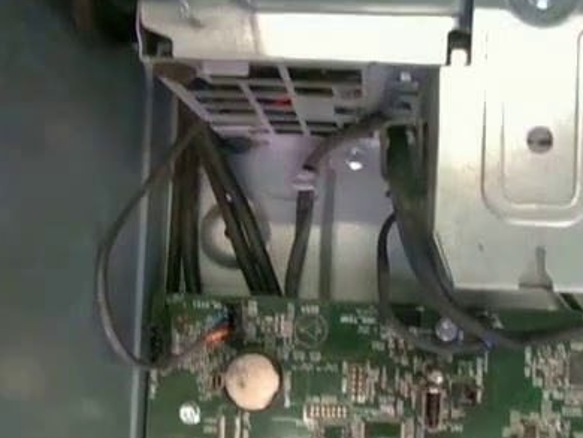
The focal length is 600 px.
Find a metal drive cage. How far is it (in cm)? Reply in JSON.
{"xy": [535, 156], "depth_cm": 14.0}
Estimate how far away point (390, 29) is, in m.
0.142
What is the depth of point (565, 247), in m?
0.139
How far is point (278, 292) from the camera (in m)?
0.231
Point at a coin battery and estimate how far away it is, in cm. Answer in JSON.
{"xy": [253, 377], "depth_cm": 21.5}
